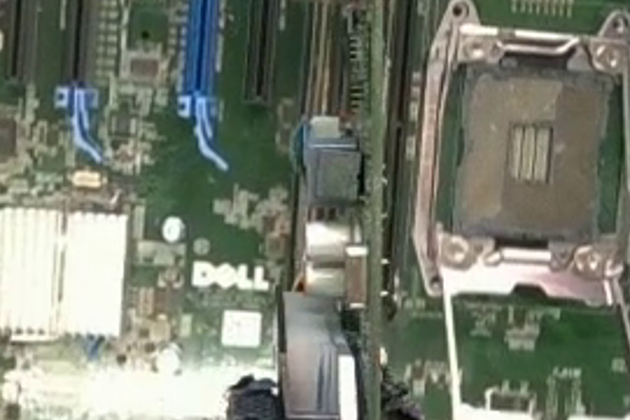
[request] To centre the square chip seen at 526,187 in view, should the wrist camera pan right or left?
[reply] Right.
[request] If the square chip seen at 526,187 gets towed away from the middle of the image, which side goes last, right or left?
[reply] Left.
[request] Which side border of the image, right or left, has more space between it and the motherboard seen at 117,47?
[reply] Right.
